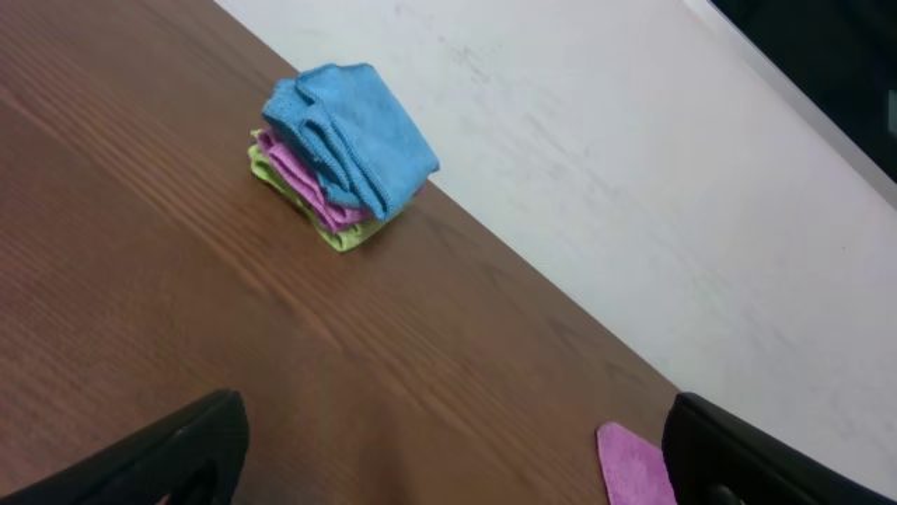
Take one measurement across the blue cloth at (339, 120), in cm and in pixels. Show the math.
Actual span ≈ 12.5 cm
Opposite edges: (303, 73), (405, 203)
Apparent span = √((405 − 303)² + (203 − 73)²) = 165 px
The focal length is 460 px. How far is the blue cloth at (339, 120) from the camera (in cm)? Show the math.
Depth = focal length × actual span / apparent span = 460 × 12.5 / 165 = 34.8 cm
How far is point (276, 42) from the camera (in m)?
0.637
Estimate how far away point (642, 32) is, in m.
0.551
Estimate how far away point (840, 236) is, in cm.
59.1
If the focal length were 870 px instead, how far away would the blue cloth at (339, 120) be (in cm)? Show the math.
Depth = focal length × actual span / apparent span = 870 × 12.5 / 165 = 65.9 cm
